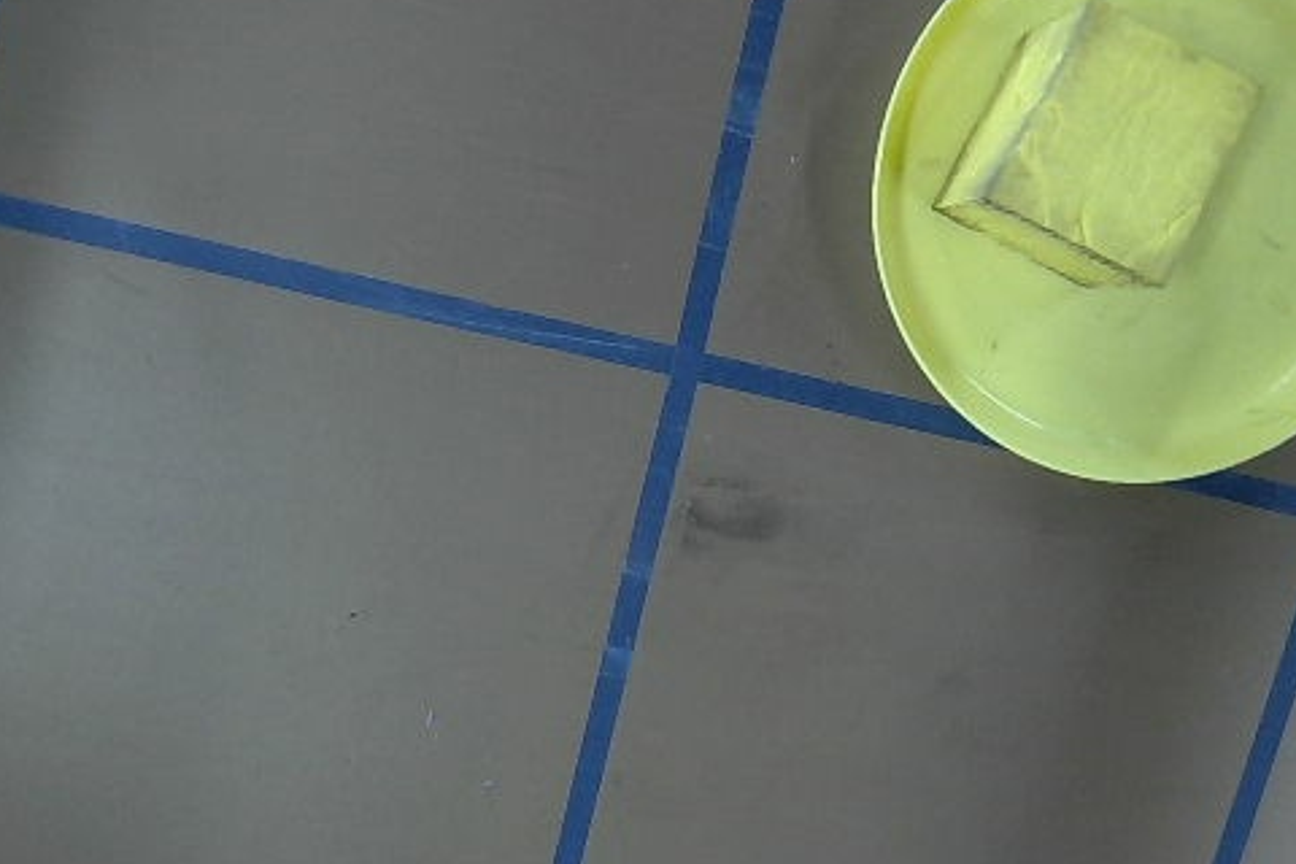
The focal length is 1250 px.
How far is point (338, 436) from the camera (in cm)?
41.9
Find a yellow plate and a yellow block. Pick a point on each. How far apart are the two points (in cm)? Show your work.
Yellow plate: pixel (1278, 360), depth: about 42.3 cm
Yellow block: pixel (1097, 139), depth: about 35.1 cm
Difference in the image plane: about 10.3 cm
Depth difference = 42.3 - 35.1 = 7.2 cm
Straight-line distance = sqrt(difference in the image plane^2 + depth difference^2) = sqrt(10.3^2 + 7.2^2) = 12.6 cm
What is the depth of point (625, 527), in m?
0.429
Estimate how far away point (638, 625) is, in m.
0.435
